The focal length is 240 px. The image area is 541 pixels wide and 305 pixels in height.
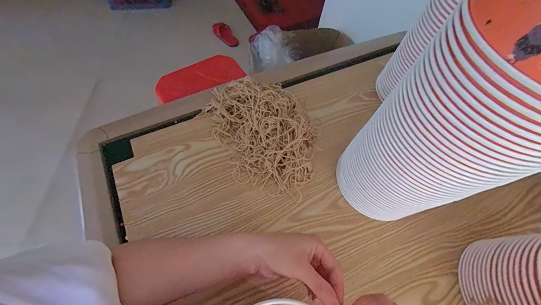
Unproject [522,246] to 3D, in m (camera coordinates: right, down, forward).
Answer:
(0.364, 0.135, 0.343)

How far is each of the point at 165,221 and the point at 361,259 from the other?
0.347 meters

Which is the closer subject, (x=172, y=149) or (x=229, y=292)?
(x=229, y=292)

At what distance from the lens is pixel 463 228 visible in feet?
1.455

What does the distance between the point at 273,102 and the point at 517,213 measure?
52.5cm

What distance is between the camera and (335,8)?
1095mm

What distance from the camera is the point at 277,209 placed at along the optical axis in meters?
0.436

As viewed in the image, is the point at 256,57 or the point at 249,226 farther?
the point at 256,57

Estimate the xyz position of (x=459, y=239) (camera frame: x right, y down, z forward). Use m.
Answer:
(0.344, 0.159, 0.433)

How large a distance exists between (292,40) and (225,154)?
69.7cm

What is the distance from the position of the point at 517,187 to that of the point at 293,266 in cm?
53.2

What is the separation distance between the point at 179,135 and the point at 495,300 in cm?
58.6

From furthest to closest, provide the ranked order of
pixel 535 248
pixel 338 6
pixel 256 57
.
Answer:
pixel 338 6 > pixel 256 57 > pixel 535 248

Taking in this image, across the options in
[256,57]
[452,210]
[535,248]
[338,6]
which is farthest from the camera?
[338,6]

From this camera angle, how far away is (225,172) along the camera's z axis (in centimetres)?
46.0

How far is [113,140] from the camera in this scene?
50.3cm

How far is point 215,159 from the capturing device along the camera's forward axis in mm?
471

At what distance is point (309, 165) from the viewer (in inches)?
18.04

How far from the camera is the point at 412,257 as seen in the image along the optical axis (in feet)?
1.363

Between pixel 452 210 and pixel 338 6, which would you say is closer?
pixel 452 210

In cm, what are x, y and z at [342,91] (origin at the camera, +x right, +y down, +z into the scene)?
(17.4, -14.7, 57.3)

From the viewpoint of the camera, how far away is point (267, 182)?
1.485 feet

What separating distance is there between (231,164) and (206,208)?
0.093 m
